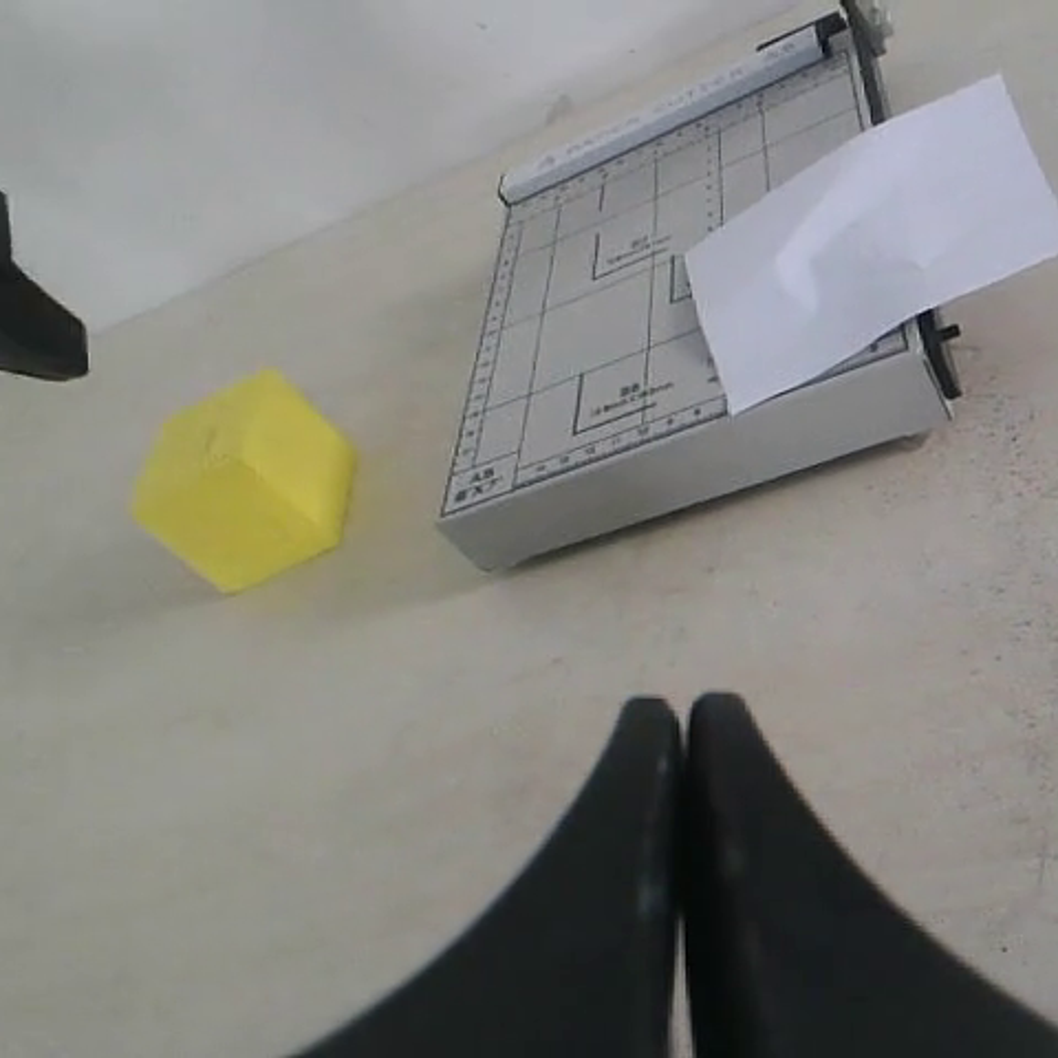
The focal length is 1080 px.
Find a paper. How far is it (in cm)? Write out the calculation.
Location: (929, 208)
Endpoints: (701, 324), (1034, 156)
Apparent size = √((1034 − 701)² + (324 − 156)²) = 373 px
Real size ≈ 11.9 cm
Distance = focal length × real size ÷ apparent size = 1080 × 11.9 ÷ 373 = 34.5 cm
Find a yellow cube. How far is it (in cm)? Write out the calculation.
Location: (247, 472)
Endpoints: (178, 556), (319, 415)
Apparent size = √((319 − 178)² + (556 − 415)²) = 199 px
Real size ≈ 8.3 cm
Distance = focal length × real size ÷ apparent size = 1080 × 8.3 ÷ 199 = 45.0 cm
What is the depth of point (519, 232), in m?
0.498
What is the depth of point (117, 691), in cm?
47.8
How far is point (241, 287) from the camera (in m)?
0.728
